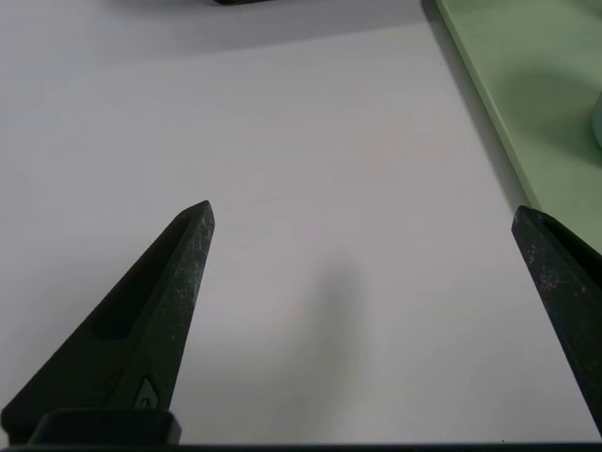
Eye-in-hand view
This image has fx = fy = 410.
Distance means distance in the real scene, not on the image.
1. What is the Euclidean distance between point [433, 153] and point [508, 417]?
15.2 centimeters.
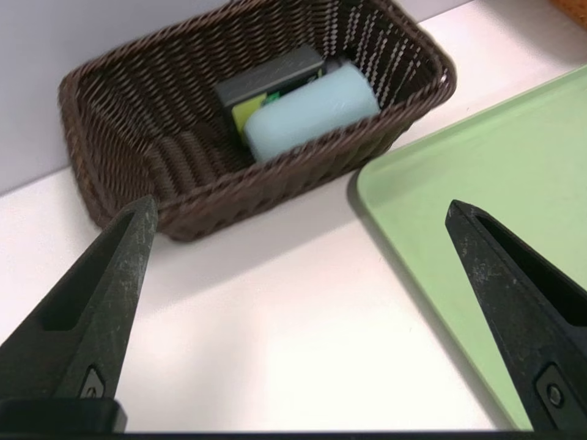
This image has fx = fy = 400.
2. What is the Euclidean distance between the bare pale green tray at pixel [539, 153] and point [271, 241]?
26.1 centimeters.
